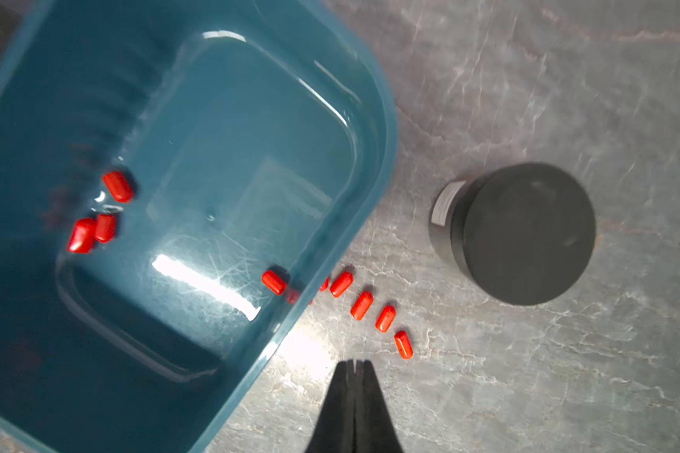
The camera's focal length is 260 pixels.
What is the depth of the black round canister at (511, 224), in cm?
12.5
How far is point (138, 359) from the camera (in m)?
0.185
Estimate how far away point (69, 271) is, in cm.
18.6
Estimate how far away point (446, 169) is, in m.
0.186
